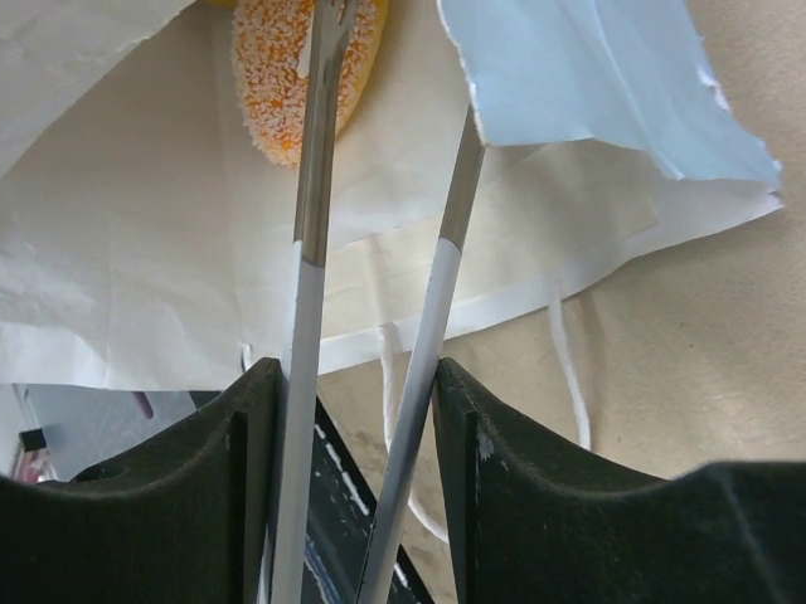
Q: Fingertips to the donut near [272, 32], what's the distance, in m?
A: 0.179
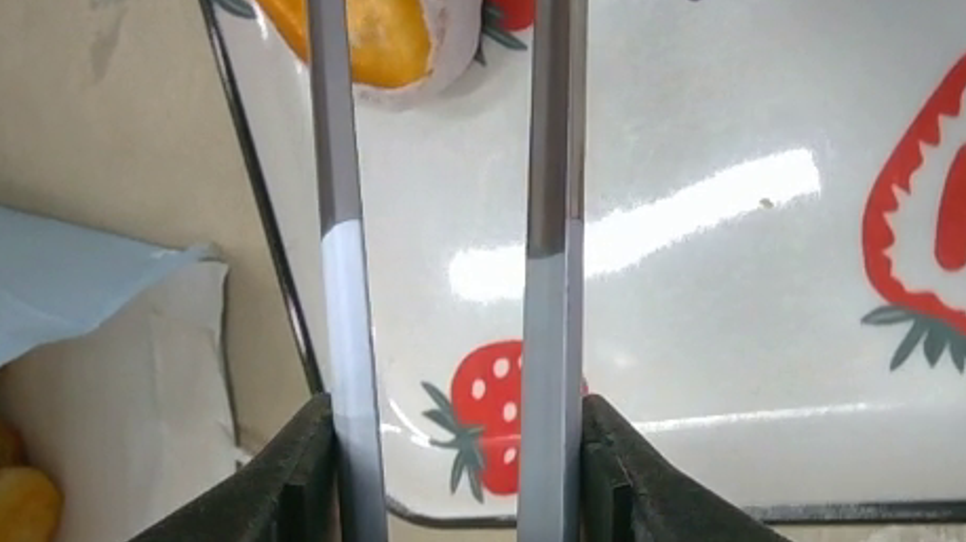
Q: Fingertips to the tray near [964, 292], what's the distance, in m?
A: 0.113
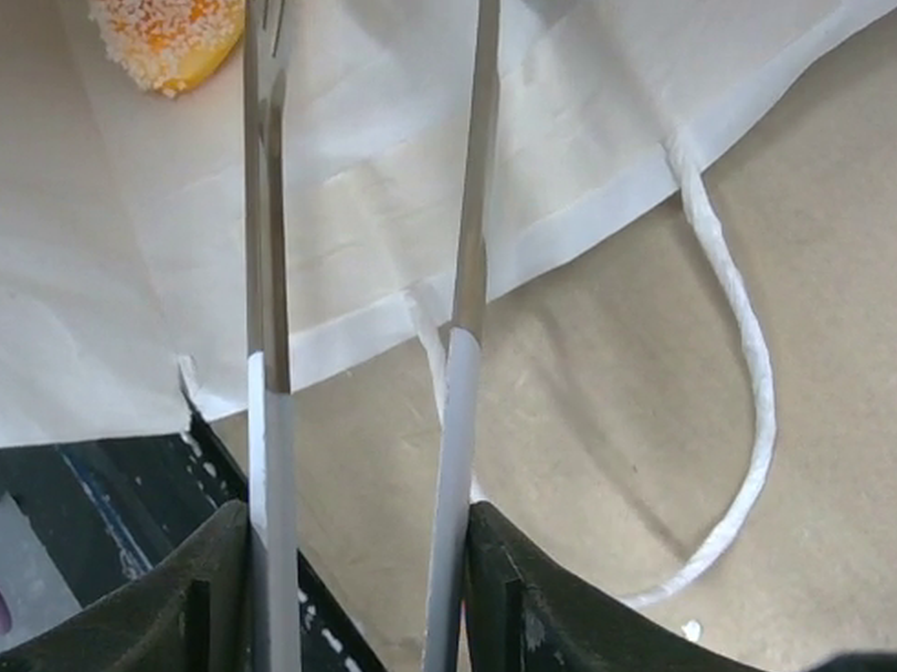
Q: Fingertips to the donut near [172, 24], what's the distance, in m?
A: 0.192
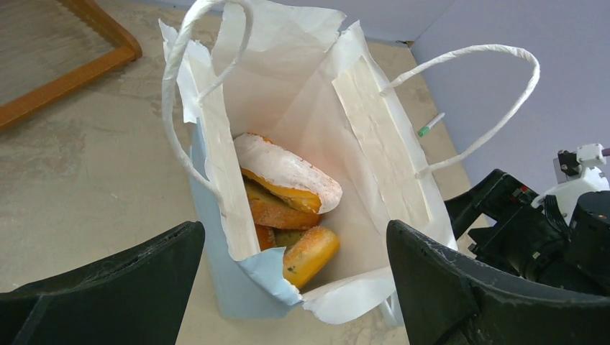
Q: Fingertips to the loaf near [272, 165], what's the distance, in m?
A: 0.146
